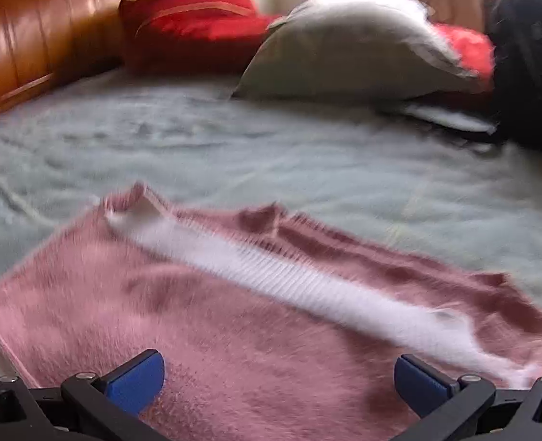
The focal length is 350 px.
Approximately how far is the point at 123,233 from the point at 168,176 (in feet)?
0.42

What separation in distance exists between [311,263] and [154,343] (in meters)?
0.11

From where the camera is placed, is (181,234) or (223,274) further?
(181,234)

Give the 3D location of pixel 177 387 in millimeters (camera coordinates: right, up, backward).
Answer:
(-42, -72, -142)

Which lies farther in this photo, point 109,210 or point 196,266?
point 109,210

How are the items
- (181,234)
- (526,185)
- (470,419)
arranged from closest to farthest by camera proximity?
(470,419) < (181,234) < (526,185)

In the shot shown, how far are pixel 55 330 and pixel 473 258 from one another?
0.29 meters

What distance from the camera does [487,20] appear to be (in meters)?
1.30

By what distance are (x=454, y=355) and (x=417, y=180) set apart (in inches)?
9.50

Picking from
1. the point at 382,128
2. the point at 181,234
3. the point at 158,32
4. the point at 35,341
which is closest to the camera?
the point at 35,341

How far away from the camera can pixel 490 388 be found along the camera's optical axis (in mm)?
74

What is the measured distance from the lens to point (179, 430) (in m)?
0.12

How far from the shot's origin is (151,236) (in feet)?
0.82

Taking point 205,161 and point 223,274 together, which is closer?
point 223,274

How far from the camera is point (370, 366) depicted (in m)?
0.15

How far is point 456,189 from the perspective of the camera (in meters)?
0.34

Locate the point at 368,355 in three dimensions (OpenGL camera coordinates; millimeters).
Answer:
(46, -62, -155)

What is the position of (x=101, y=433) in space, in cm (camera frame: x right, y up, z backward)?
(-3.9, -4.6, -6.3)

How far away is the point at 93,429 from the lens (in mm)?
65

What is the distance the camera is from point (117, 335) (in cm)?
16.8

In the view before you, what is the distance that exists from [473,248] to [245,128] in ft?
1.15

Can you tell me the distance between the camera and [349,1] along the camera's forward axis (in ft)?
2.42

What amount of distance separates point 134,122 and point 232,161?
25.9cm
